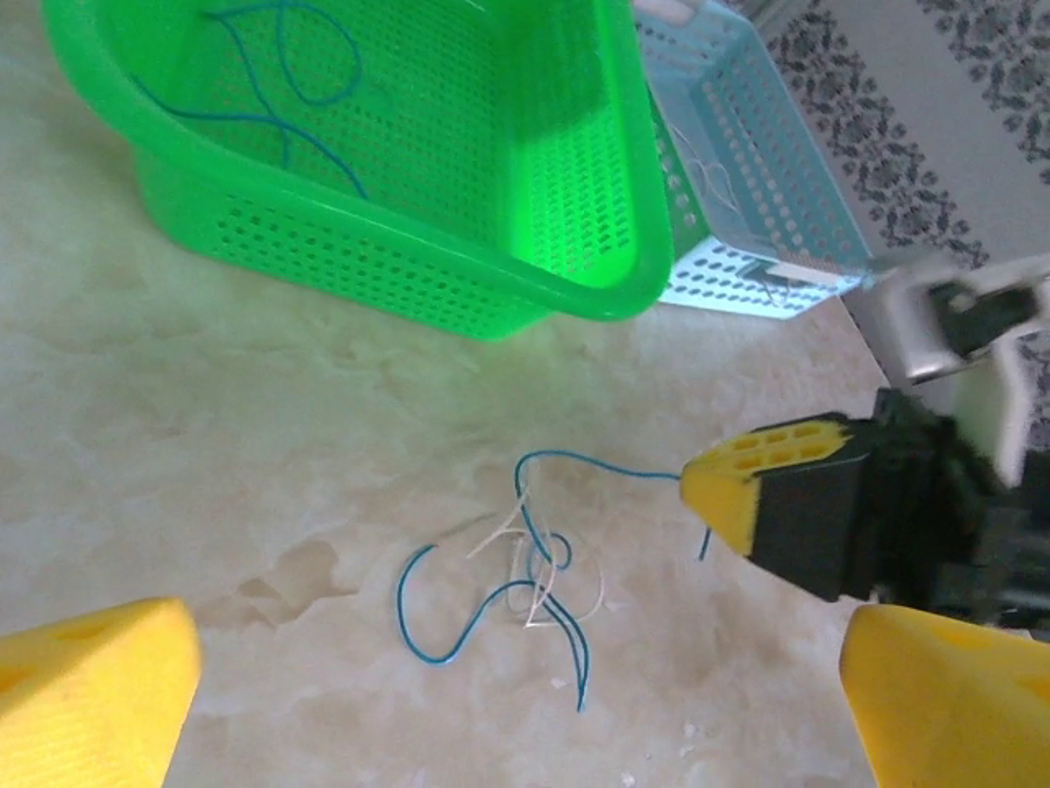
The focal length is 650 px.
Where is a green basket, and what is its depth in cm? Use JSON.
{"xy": [494, 127], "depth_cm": 44.3}
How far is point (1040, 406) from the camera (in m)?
0.594
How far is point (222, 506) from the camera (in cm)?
25.1
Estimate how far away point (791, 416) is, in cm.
50.1
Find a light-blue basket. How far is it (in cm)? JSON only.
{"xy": [742, 156], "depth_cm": 59.3}
